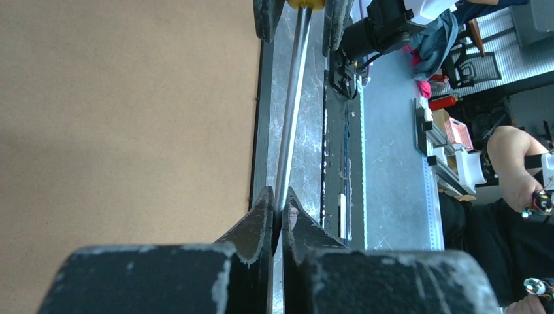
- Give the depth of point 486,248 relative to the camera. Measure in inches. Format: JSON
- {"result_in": 37.1}
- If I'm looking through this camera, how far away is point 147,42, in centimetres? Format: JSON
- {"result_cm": 24.0}
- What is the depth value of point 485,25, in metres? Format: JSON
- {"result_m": 3.564}
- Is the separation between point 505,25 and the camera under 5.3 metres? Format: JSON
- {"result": true}
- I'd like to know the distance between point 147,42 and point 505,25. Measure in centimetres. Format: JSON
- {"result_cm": 458.4}
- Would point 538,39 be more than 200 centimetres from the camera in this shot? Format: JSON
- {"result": true}
